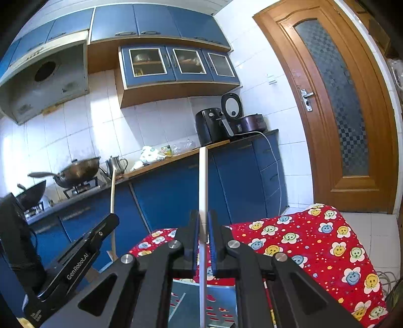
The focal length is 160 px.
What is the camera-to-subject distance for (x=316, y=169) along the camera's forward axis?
101.6 cm

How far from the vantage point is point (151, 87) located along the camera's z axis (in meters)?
0.896

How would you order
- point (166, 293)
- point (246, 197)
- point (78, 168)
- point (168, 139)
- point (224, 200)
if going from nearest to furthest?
point (166, 293)
point (78, 168)
point (224, 200)
point (246, 197)
point (168, 139)

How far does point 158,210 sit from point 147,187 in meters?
0.117

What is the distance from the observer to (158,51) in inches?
33.90

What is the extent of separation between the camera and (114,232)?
173mm

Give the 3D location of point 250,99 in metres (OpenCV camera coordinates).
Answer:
(0.478, -0.740, 1.327)

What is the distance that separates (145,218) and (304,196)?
134.8 centimetres

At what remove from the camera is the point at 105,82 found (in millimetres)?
925

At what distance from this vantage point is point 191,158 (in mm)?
779

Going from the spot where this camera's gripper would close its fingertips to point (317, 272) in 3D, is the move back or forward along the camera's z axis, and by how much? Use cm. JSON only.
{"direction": "forward", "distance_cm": 2.5}

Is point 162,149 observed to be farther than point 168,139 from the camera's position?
No

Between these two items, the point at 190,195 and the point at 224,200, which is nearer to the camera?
the point at 190,195

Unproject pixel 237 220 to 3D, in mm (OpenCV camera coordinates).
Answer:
(234, 297, 970)

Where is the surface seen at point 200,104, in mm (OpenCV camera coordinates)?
(-14, -703, 1411)

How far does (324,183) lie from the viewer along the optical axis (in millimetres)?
979

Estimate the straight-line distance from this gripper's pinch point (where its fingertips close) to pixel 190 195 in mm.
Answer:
653

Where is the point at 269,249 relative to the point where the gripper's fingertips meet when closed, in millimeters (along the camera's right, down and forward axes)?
(132, 111, 132)

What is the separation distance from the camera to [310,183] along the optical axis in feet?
3.703

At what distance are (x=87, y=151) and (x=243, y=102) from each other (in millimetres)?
1467

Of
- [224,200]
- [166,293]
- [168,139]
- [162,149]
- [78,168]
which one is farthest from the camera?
[168,139]

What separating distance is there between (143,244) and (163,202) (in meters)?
0.292

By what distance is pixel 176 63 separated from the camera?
944 millimetres

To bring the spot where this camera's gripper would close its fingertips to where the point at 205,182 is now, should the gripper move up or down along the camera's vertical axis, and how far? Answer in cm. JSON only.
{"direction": "up", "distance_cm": 3.1}

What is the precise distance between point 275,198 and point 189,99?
3.958ft

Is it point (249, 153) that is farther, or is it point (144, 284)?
point (249, 153)

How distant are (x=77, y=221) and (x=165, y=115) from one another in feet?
3.455
